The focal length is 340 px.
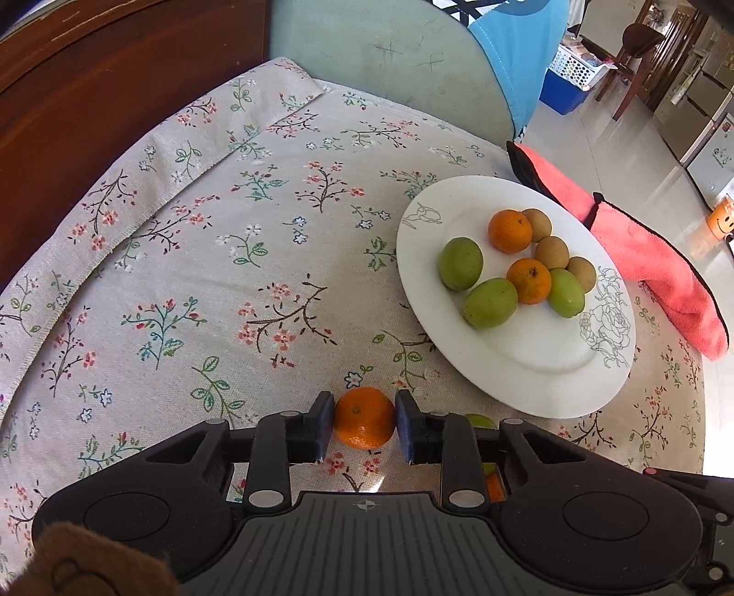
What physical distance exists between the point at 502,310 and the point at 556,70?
168.1 centimetres

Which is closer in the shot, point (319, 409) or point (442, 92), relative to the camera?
point (319, 409)

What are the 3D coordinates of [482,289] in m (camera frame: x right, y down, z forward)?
(0.066, -0.016, 0.190)

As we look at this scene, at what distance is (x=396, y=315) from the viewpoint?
20.2 cm

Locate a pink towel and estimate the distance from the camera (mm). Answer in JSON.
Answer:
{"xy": [652, 257], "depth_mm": 239}

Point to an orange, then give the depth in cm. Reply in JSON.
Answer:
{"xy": [364, 417], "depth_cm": 14.0}

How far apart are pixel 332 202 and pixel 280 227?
0.149 ft

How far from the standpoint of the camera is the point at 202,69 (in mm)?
226

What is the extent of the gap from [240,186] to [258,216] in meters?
0.038

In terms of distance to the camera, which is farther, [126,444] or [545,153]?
[545,153]

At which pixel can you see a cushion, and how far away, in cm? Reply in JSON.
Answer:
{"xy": [390, 60], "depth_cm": 29.8}

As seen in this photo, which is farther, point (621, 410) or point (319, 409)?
point (621, 410)

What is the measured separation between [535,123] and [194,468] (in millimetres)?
1547

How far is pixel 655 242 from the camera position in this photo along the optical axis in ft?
0.806

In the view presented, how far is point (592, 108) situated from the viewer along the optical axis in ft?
5.046

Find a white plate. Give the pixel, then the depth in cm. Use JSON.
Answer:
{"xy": [542, 367], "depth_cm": 19.6}

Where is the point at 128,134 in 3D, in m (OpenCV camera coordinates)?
(-0.184, -0.141, 0.187)

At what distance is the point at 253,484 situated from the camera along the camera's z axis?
65mm

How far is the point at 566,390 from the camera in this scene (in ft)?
0.608

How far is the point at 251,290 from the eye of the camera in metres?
0.193

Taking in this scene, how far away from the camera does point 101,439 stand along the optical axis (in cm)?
13.7
